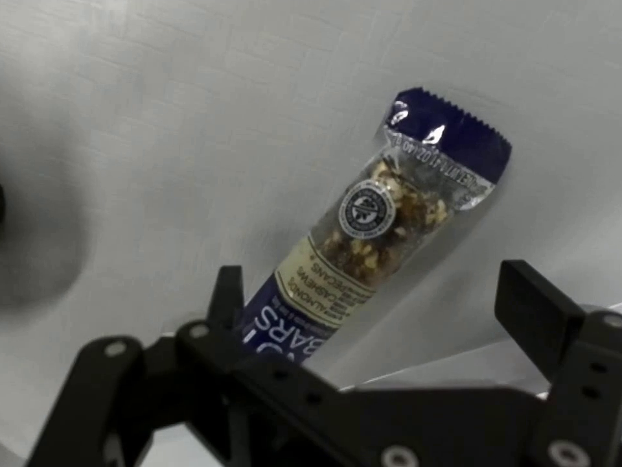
[request] Is the wrapped nut bar at column 359, row 243 less than 0.23 m from the camera?
[reply] Yes.
[request] Is the point at column 345, row 447 less than 0.2 m from the camera?
[reply] Yes.
[request] Is the point at column 341, row 314 less than 0.1 m from the camera?
[reply] No.
[request] Is the point at column 91, row 445 less than 0.03 m from the camera?
[reply] No.
[request] Is the point at column 278, row 259 less than 0.4 m from the camera?
[reply] Yes.
